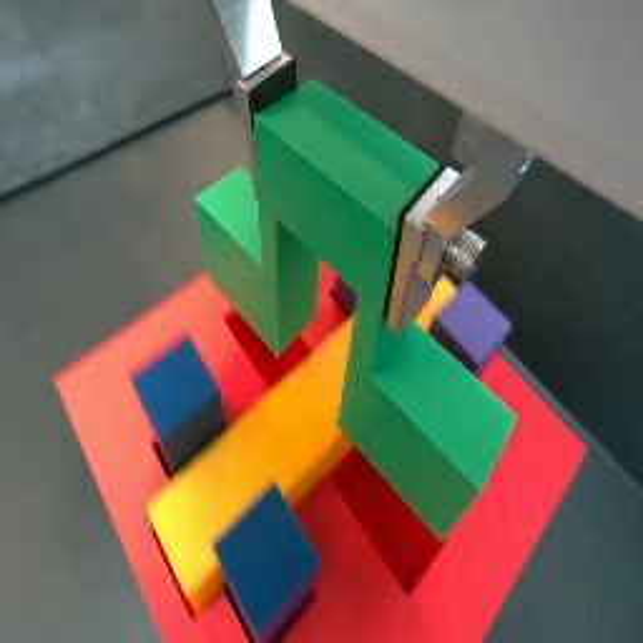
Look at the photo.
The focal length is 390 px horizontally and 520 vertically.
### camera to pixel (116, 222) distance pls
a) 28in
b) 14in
b

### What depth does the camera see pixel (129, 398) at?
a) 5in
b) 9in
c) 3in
b

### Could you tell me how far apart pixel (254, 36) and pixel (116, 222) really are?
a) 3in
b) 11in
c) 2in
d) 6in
b

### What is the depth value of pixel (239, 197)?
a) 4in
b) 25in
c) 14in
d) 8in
d

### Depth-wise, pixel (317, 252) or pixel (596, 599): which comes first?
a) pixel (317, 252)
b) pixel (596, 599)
a

